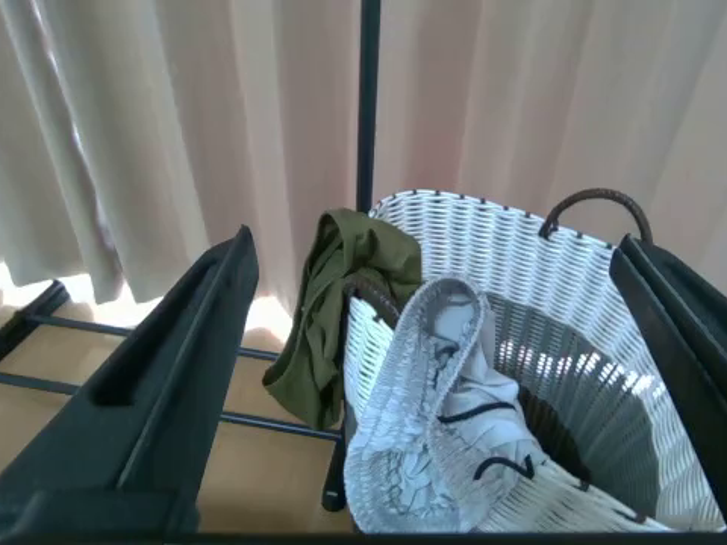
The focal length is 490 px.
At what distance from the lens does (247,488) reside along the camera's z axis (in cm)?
79.4

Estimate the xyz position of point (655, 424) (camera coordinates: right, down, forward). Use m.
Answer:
(0.337, 0.176, 0.543)

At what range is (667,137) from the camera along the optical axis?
2.602ft

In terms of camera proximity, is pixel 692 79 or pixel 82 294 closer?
pixel 692 79

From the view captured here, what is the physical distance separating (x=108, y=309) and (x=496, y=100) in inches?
34.96

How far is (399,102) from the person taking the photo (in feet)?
2.642

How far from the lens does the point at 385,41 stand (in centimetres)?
74.9

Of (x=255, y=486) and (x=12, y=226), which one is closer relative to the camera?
(x=255, y=486)

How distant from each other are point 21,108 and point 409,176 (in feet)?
2.175

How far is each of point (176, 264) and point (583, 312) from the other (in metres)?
0.808

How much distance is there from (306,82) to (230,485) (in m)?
0.656

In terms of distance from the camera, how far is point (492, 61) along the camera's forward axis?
74.9 centimetres

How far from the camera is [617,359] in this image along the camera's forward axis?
2.002ft

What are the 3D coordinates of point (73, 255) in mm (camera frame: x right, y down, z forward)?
(-597, -36, 1058)

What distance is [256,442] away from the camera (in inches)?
33.64

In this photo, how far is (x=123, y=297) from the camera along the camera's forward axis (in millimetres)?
1106

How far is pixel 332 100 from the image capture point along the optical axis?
814 mm

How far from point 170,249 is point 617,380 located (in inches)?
33.66

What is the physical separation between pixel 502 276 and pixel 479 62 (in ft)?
1.093

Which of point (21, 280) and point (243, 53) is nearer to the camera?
point (243, 53)

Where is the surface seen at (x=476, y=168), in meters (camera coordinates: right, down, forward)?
(0.201, -0.184, 0.864)
